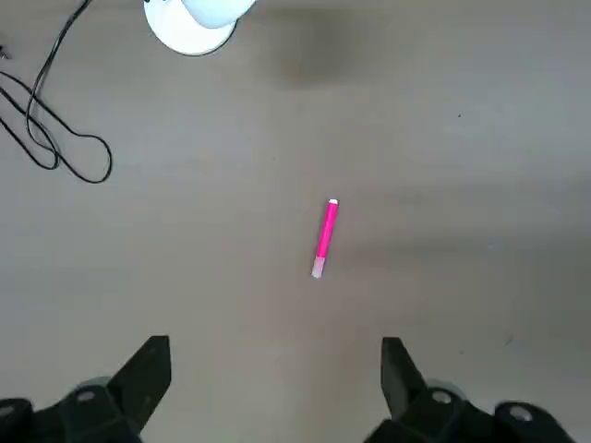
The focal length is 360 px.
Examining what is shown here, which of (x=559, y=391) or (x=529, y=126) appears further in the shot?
(x=559, y=391)

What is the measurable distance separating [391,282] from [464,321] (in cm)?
14.6

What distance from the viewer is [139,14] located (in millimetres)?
540

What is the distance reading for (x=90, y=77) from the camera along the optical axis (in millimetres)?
555

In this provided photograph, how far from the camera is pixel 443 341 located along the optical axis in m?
0.620

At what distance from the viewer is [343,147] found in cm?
56.8

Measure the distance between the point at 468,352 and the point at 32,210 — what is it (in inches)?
30.72

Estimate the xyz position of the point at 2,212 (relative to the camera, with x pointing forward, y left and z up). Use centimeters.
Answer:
(59.1, 49.0, 2.3)

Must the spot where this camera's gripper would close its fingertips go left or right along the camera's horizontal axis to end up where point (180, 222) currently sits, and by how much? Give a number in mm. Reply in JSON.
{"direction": "left", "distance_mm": 184}

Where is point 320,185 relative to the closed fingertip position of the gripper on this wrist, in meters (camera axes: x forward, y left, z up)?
(0.422, -0.046, 0.118)

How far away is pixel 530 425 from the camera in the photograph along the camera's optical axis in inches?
3.31

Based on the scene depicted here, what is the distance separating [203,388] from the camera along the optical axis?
0.639 m

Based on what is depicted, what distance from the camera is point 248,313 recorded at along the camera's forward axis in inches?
24.19

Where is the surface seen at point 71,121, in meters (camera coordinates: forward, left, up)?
(0.566, 0.360, 0.168)

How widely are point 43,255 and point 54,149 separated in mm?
179

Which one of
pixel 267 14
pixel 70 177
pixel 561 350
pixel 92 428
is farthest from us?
pixel 561 350

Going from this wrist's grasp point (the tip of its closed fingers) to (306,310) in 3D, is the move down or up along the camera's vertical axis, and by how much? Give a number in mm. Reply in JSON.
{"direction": "down", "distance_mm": 93}

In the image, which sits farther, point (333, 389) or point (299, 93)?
point (333, 389)

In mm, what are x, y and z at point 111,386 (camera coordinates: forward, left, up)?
(107, 56, -48)

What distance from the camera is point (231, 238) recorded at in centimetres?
59.4

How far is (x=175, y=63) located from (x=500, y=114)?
20.20 inches

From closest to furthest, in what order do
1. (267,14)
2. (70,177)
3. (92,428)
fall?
(92,428), (267,14), (70,177)

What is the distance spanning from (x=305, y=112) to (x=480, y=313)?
0.449m

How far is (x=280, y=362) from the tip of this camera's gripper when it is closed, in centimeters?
50.9

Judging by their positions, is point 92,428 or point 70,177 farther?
point 70,177

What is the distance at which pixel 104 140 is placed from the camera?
571 mm

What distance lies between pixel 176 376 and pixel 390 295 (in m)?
0.402
